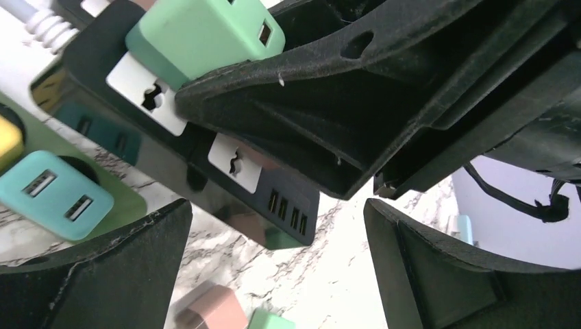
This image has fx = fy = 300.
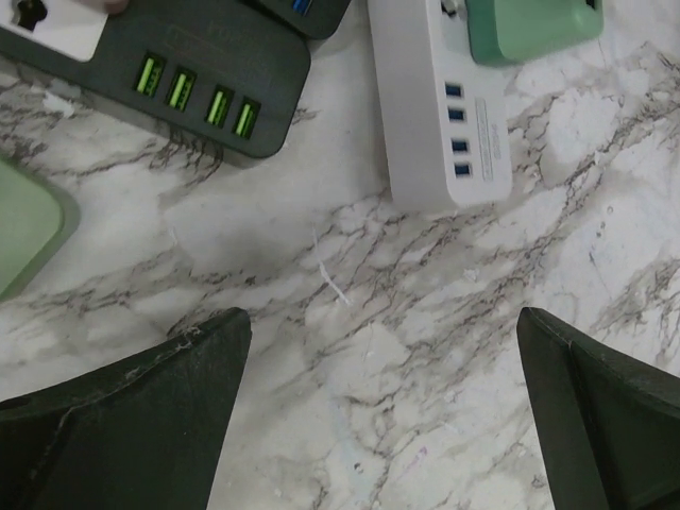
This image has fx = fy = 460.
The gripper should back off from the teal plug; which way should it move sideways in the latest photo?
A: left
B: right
A
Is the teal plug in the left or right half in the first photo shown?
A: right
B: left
B
